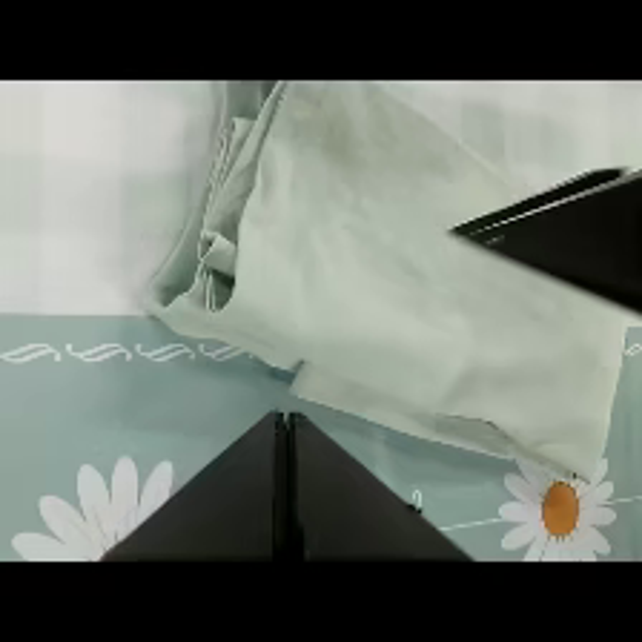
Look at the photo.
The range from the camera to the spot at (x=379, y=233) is 16.9 inches.
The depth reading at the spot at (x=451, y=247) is 18.0 inches.
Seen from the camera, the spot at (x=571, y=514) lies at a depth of 19.5 inches.
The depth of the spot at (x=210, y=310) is 14.7 inches.
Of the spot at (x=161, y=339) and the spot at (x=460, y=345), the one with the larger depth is the spot at (x=460, y=345).
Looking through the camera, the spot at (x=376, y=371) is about 16.6 inches away.
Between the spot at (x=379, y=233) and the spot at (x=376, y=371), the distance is 3.4 inches.
